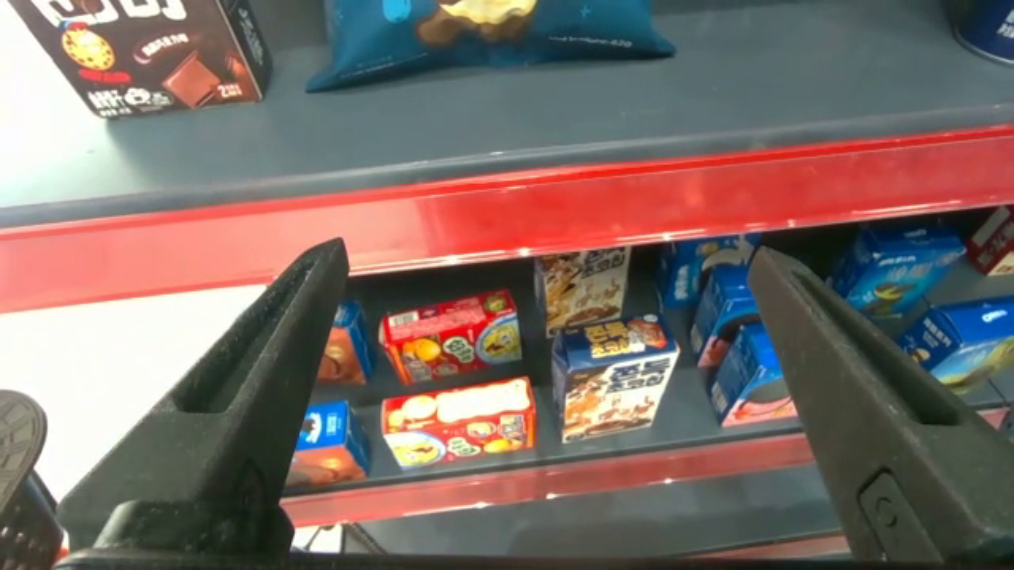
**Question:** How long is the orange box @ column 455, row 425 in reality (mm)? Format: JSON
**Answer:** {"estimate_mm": 153}

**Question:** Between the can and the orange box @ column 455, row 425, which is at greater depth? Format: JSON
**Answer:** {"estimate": "orange box"}

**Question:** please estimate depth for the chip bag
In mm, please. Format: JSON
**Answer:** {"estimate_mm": 258}

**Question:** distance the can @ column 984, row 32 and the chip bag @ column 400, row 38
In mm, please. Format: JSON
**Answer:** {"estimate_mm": 322}

